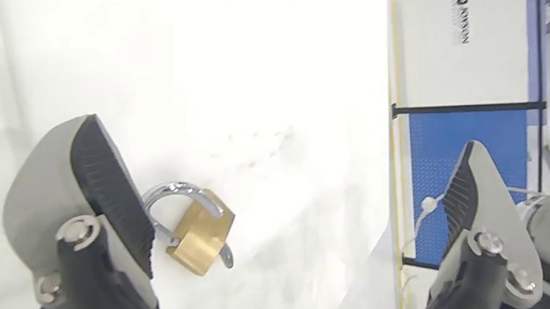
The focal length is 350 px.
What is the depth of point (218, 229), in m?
0.220
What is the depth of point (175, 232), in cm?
21.0
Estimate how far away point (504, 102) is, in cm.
282.1
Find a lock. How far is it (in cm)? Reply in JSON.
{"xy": [198, 238], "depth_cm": 20.9}
